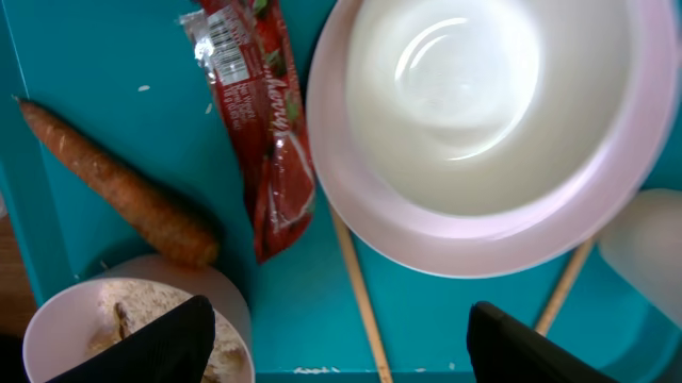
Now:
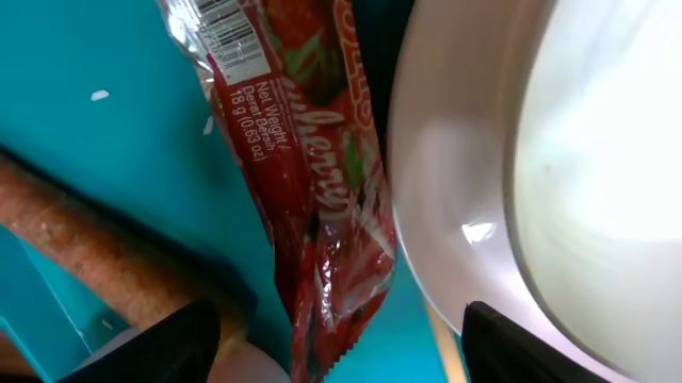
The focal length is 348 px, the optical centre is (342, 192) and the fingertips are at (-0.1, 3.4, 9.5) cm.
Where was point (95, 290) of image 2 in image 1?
[122, 210]
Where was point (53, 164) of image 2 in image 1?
[98, 132]
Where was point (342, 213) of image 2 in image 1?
[285, 132]
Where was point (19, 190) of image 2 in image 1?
[81, 142]
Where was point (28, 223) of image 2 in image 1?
[85, 162]
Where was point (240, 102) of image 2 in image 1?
[229, 95]
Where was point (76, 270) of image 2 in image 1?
[111, 195]
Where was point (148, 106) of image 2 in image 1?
[172, 97]
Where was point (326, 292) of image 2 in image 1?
[274, 197]
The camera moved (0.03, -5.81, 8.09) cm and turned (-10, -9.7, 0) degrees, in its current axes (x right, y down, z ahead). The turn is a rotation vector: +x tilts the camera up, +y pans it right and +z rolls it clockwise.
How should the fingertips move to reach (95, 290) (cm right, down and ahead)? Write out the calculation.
Same point in image 1: (122, 210)
Lens distortion: small
Corrected for the turn = (122, 210) rotated by (10, 9.7, 0) degrees = (196, 150)
Shift in y = 150 - 290 = -140 px
Pixels from centre = 150 - 192 = -42 px
Depth = (focal length * move down - pixels from centre * move ahead) / shift = (348 * (-5.81) - (-42) * 8.09) / (-140) = (-2021.88 - (-339.78)) / (-140) = -1682.1 / (-140) = 12.0 cm
Right of the camera = (x - centre x) * depth / focal length = (95 - 342) * 12.0 / 348 = -8.5 cm
Down from the camera = (y - centre y) * depth / focal length = (290 - 192) * 12.0 / 348 = 3.4 cm
Offset = (right, down, depth) - fingertips = (-8.5, 3.4, 12.0) - (-0.1, 3.4, 9.5) = (-8.4, 0.0, 2.5) cm
Between the fingers? no
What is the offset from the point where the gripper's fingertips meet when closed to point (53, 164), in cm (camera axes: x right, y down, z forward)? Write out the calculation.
Same point in image 1: (98, 132)
Lens distortion: small
Corrected for the turn = (98, 132) rotated by (10, 9.7, 0) degrees = (169, 76)
Shift in x = 169 - 53 = 116 px
Pixels from centre = 169 - 342 = -173 px
Depth = (focal length * move right - pixels from centre * move ahead) / shift = (348 * 0.03 - (-173) * 8.09) / 116 = (10.44 - (-1399.57)) / 116 = 1410.01 / 116 = 12.2 cm
Right of the camera ~ -10.3 cm
Down from the camera ~ -1.0 cm
Offset = (right, down, depth) - fingertips = (-10.3, -1.0, 12.2) - (-0.1, 3.4, 9.5) = (-10.2, -4.4, 2.7) cm
Between the fingers? no
